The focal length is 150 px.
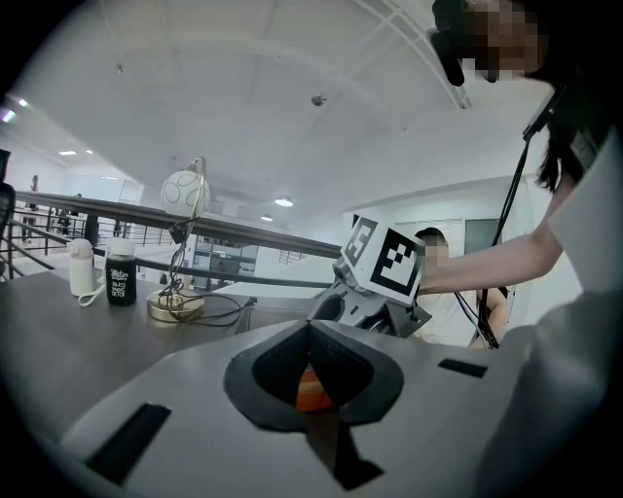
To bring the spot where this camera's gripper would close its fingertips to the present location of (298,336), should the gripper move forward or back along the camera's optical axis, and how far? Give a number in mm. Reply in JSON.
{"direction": "back", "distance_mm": 21}

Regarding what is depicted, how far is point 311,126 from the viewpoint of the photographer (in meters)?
2.542

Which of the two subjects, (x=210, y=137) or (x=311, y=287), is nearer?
(x=311, y=287)

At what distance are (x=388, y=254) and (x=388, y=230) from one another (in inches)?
0.88

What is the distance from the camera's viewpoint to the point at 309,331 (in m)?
0.097

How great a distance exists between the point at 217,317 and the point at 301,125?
11.611 feet

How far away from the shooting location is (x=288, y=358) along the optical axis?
0.253 ft

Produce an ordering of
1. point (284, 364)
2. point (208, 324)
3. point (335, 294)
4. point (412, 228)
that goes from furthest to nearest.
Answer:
point (412, 228) → point (208, 324) → point (335, 294) → point (284, 364)

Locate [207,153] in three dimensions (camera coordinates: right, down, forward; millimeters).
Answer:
(-2837, -2648, 3101)

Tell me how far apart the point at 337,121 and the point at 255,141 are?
1.947m

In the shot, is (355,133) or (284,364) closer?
(284,364)

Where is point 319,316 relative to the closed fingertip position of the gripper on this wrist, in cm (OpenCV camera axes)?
(0.4, 4.3, 9.0)

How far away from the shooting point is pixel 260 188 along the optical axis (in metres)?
4.894

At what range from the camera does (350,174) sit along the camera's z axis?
3.415 meters

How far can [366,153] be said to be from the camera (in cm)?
291.7

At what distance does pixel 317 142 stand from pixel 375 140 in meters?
1.301

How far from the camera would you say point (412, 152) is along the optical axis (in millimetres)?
2089

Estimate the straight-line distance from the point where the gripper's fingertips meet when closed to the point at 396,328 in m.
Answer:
0.091

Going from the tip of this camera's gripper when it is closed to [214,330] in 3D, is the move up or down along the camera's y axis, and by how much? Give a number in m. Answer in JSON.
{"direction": "down", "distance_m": 0.118}

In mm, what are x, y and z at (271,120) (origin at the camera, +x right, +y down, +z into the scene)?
(-831, -2677, 2392)

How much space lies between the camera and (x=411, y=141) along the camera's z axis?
2051 mm

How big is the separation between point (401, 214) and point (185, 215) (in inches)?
184.87

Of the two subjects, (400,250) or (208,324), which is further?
(208,324)

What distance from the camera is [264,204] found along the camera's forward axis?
5.701m

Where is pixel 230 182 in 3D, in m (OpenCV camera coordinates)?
(-2.839, -2.355, 4.498)

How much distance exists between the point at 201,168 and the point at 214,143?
416.7 centimetres

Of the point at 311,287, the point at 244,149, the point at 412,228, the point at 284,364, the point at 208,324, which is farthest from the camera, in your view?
the point at 412,228
